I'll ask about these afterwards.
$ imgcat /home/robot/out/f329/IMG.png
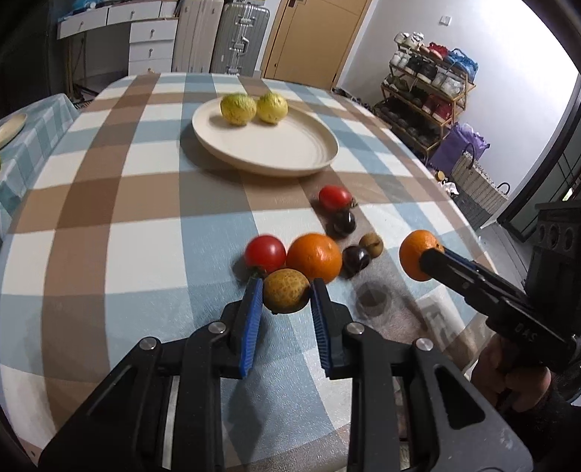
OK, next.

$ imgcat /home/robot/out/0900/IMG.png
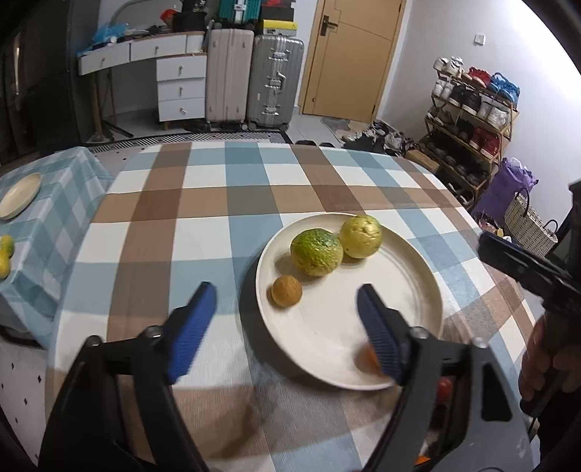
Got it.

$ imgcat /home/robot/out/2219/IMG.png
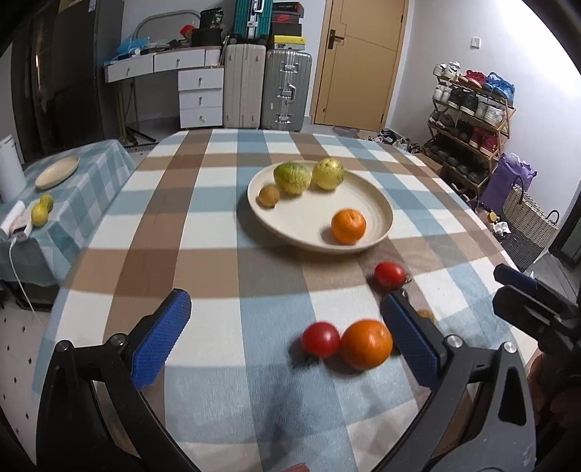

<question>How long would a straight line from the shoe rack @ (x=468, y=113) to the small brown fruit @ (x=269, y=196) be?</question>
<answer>~1669 millimetres</answer>
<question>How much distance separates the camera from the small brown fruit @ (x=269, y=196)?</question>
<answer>~289 millimetres</answer>
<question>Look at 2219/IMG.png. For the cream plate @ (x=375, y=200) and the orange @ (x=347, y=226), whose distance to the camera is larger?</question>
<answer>the cream plate</answer>
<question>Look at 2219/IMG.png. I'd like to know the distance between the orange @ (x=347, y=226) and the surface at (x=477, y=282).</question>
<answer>~221 millimetres</answer>
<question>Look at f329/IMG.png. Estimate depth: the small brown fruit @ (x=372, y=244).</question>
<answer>~202 millimetres</answer>
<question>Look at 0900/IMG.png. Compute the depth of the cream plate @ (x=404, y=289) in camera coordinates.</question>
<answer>~238 millimetres</answer>
